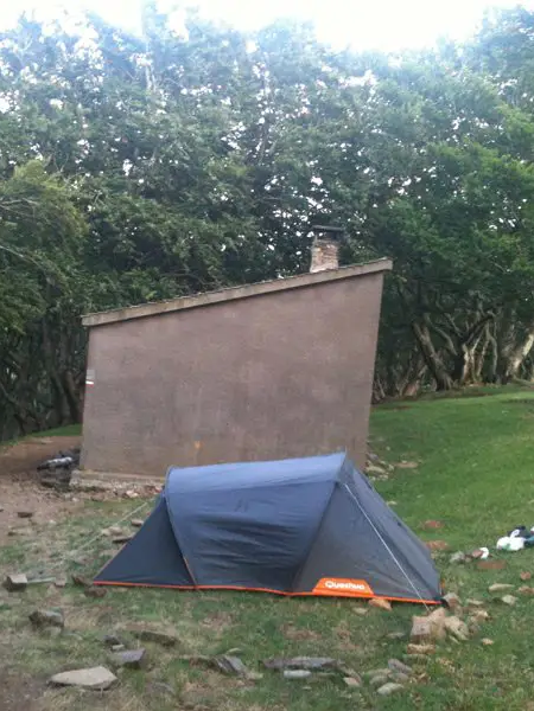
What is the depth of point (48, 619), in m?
8.148
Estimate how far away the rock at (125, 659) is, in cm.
702.0
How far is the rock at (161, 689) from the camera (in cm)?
647.7
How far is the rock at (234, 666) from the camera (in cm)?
705.5
